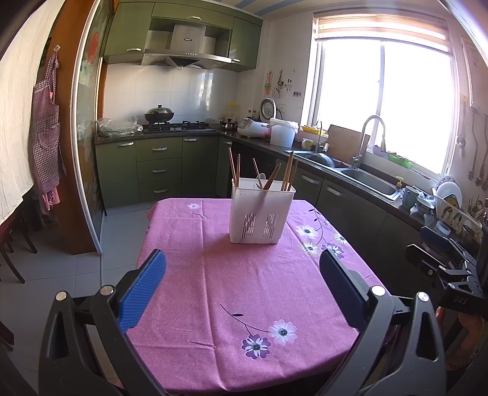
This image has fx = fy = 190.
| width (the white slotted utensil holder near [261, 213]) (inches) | 5.4 |
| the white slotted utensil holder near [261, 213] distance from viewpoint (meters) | 0.434 |
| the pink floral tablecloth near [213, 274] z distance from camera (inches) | 14.6 |
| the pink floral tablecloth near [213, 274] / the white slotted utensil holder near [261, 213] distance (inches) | 6.9 |
